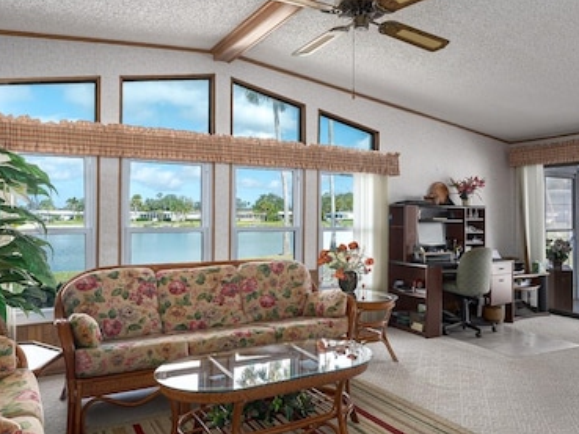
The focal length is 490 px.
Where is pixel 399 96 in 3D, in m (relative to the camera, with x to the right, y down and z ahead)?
(1.29, -1.40, 5.57)

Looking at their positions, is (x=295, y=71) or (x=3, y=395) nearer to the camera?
(x=3, y=395)

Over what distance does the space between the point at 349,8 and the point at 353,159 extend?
3.07 meters

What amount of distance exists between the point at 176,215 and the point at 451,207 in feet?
10.6

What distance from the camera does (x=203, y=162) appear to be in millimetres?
4894

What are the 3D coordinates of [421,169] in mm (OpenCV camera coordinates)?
(1696, -602, 6093)

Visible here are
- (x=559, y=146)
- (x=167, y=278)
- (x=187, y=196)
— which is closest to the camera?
(x=167, y=278)

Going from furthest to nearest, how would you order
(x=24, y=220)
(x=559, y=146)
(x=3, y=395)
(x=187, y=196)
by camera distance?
(x=559, y=146) → (x=187, y=196) → (x=24, y=220) → (x=3, y=395)

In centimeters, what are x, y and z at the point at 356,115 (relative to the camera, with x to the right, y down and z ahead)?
(82, -121, 574)

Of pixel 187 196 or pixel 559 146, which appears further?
pixel 559 146

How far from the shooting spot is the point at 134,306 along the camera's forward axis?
379cm

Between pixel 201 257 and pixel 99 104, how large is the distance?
1680 mm

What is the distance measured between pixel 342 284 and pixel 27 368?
2.47 m

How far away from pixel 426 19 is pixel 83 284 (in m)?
3.18

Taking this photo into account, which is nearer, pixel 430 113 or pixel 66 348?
pixel 66 348

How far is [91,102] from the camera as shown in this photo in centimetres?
463

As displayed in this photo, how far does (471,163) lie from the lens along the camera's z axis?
6.42 m

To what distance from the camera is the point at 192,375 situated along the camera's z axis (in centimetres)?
268

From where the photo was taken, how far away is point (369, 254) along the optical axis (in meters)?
5.74

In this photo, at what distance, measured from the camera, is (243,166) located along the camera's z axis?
5.14 metres

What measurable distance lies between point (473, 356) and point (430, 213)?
2156 millimetres

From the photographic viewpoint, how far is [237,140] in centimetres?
498

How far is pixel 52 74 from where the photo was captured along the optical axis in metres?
4.41
